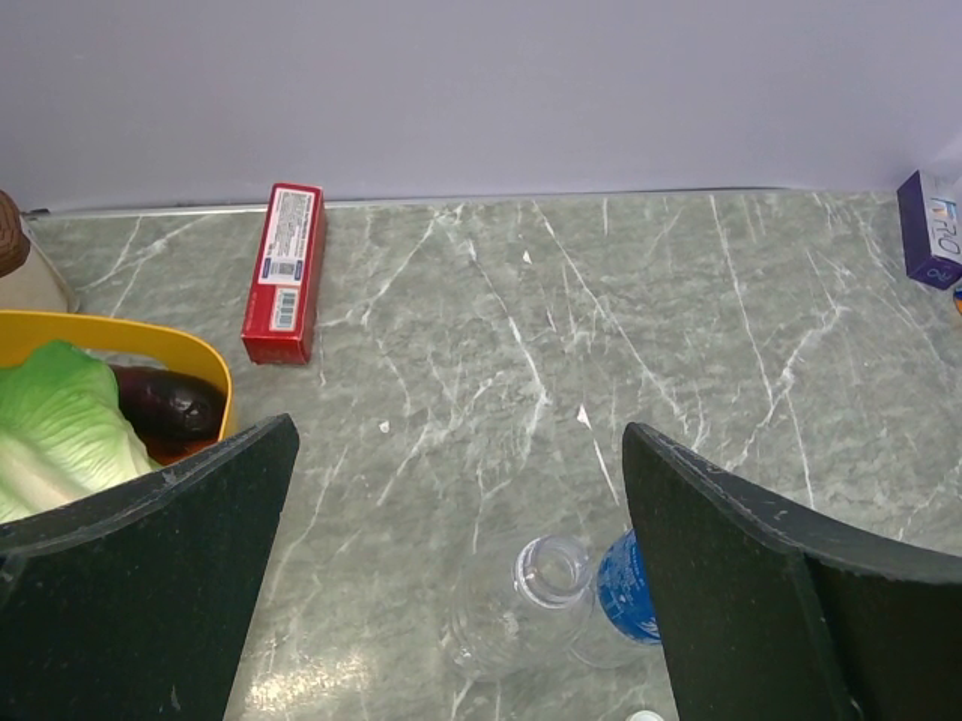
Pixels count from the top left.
If you stood opposite the camera facing the lens, which side is the red box at pixel (281, 301) on, right or left?
Answer: right
Which side border of the image, right or left, has more space between it and the red box at pixel (281, 301)?
Answer: right
Suppose I mirror this picture across its horizontal axis. Would the yellow basket at pixel (24, 329) then appear on the left or right?
Answer: left
